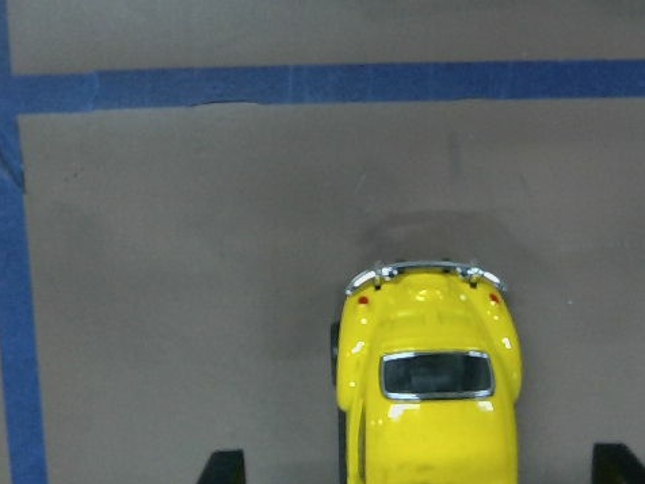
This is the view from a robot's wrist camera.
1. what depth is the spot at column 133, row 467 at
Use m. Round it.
That's 0.18 metres.
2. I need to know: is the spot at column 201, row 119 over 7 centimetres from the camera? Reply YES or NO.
YES
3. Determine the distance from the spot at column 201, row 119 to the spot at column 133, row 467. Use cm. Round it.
Looks like 10 centimetres.
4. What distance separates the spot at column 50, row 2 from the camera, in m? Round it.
0.17 metres from the camera.
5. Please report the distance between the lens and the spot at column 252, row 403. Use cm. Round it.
That's 18 centimetres.
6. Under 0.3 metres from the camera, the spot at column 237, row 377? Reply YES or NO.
YES
